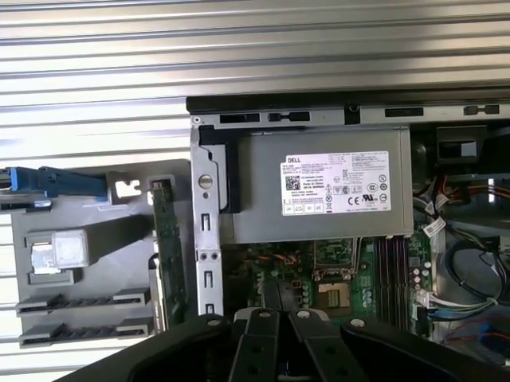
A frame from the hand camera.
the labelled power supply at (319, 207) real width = 7.7 centimeters
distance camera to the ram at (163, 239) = 30.9 centimeters
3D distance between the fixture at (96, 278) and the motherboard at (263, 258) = 19.9 centimeters
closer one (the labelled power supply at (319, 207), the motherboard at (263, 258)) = The labelled power supply
